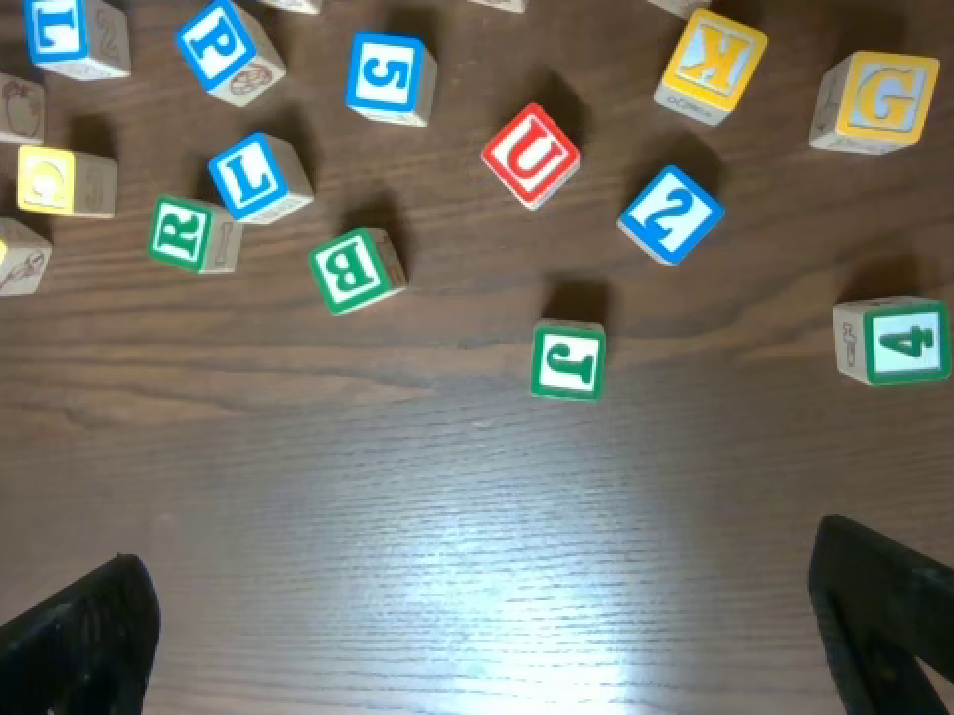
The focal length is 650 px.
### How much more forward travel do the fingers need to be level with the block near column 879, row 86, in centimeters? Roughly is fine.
about 18 cm

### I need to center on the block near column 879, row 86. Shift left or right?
right

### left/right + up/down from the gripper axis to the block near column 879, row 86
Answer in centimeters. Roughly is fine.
right by 15 cm, up by 6 cm

